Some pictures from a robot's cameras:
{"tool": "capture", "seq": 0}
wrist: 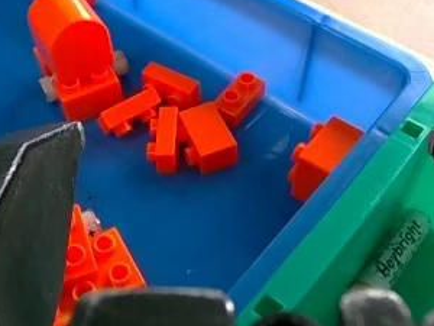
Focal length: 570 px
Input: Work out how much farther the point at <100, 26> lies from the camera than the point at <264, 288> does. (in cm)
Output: Subtracting the depth of the point at <264, 288> from that of the point at <100, 26> gives 10.6 cm.
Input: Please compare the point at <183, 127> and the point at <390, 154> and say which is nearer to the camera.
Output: From the camera's viewpoint, the closer of the point at <183, 127> and the point at <390, 154> is the point at <390, 154>.
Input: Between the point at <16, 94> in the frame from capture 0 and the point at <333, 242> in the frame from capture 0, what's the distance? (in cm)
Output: The vector from the point at <16, 94> in the frame from capture 0 to the point at <333, 242> in the frame from capture 0 has a length of 19.4 cm.
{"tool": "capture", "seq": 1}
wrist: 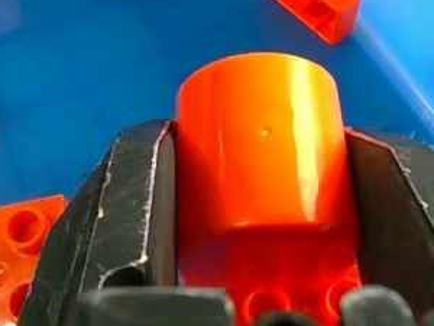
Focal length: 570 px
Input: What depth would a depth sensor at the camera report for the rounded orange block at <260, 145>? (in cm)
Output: The camera depth at the rounded orange block at <260, 145> is 9.2 cm.
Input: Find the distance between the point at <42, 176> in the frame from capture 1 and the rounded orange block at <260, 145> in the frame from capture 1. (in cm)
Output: In the real scene, the point at <42, 176> in the frame from capture 1 and the rounded orange block at <260, 145> in the frame from capture 1 are separated by 7.8 cm, point to point.
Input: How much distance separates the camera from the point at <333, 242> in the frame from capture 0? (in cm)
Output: The point at <333, 242> in the frame from capture 0 has a depth from the camera of 16.7 cm.
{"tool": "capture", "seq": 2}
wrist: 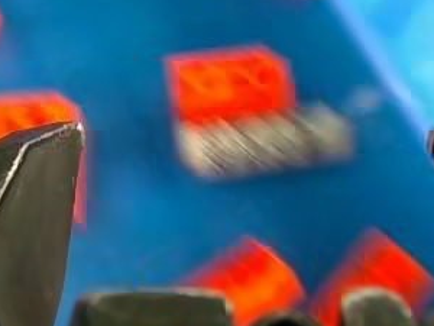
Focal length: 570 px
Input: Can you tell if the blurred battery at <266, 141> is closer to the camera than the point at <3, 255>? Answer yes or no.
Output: no
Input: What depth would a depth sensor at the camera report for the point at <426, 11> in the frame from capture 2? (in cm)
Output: Looking through the camera, the point at <426, 11> in the frame from capture 2 is about 19.1 cm away.
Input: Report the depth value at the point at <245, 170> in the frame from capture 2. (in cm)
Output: The point at <245, 170> in the frame from capture 2 is at a depth of 17.0 cm.
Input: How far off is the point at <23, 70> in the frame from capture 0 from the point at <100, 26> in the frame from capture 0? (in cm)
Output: The point at <100, 26> in the frame from capture 0 and the point at <23, 70> in the frame from capture 0 are 6.7 cm apart.
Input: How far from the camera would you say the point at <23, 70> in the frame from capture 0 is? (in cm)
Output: The camera is separated from the point at <23, 70> in the frame from capture 0 by 30.4 cm.
